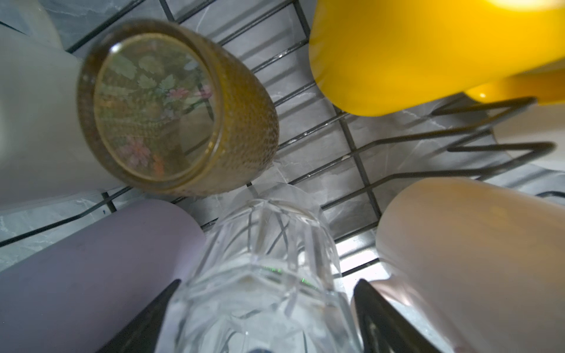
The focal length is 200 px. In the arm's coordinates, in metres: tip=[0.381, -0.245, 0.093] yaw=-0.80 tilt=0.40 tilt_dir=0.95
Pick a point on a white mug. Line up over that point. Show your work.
White mug: at (471, 239)
Where the gripper would land: (279, 233)
Gap right in the picture ≈ 0.083 m
Gap up in the picture ≈ 0.027 m (as if seen from straight overhead; perspective puts the point's pixel below the landing spot)
Picture right, in the arm's axes = (cos(yaw), sin(yaw)) = (cos(-0.80), sin(-0.80)) = (0.697, -0.717)
Picture up, in the arm's axes = (-sin(yaw), cos(yaw)) = (0.717, 0.697)
Move = gap right × picture right + gap up × picture up = 0.083 × (0.697, -0.717) + 0.027 × (0.717, 0.697) = (0.077, -0.041) m
Target = tip + move = (0.381, -0.245) + (0.077, -0.041) = (0.458, -0.286) m
Distance to move = √(0.077² + (-0.041)²) = 0.087 m
Lined up to begin with (within 0.02 m)? 0.087 ≥ 0.02, so no
